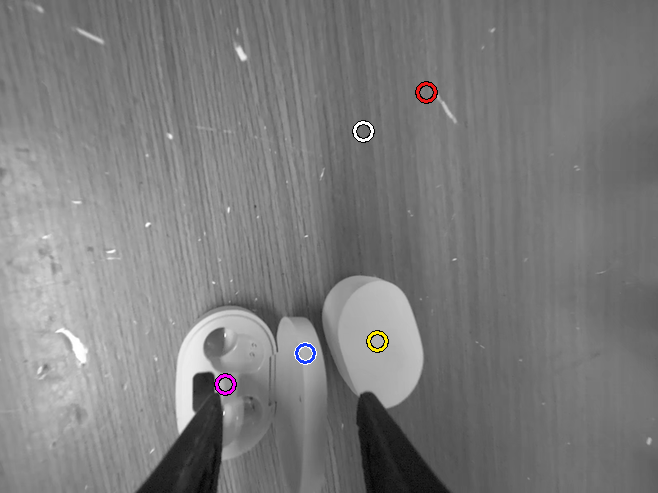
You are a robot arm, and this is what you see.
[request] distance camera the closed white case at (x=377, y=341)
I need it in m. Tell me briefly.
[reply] Somewhere near 0.128 metres.
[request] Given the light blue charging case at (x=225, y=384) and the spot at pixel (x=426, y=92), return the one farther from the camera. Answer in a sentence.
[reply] The spot at pixel (x=426, y=92) is the farther one.
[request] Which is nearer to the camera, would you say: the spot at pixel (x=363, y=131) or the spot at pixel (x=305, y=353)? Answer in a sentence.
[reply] It looks like the spot at pixel (x=305, y=353) is nearer.
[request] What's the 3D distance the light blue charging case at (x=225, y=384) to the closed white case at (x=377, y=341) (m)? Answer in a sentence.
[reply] It's about 0.068 metres.
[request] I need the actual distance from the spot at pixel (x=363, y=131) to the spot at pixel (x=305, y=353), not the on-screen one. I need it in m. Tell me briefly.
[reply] 0.109 metres or so.
